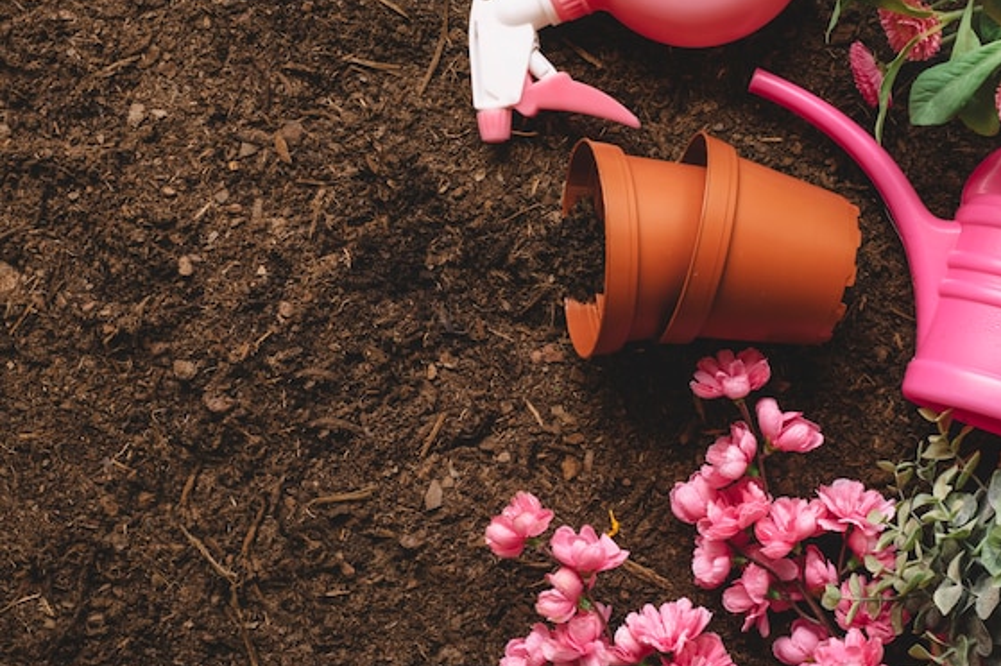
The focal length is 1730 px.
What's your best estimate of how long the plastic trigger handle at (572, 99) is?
Approx. 6.1 cm.
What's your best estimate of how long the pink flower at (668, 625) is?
Approx. 4.2 cm.
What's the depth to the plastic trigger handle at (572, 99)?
Approx. 89.0 cm.
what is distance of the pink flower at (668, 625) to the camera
Approx. 84.6 cm.
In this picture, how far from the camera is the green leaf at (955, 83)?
Approx. 81.6 cm.
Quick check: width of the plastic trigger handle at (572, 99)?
Approx. 1.5 cm.
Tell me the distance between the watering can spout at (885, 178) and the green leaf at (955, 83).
Approx. 7.6 cm.
